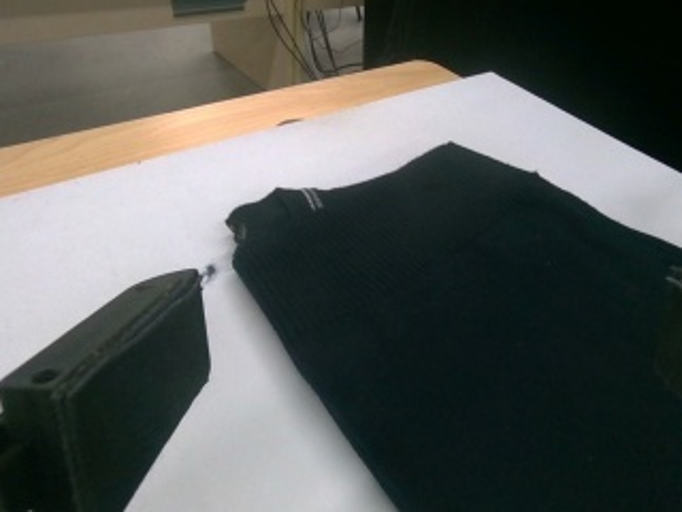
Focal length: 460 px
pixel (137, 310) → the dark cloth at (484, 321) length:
20 cm
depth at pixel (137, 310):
8 cm
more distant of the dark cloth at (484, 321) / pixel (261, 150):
pixel (261, 150)
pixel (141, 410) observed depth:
7 cm
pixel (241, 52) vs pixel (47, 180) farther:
pixel (241, 52)
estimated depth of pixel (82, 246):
28 cm
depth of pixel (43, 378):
6 cm
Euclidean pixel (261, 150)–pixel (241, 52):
164 cm
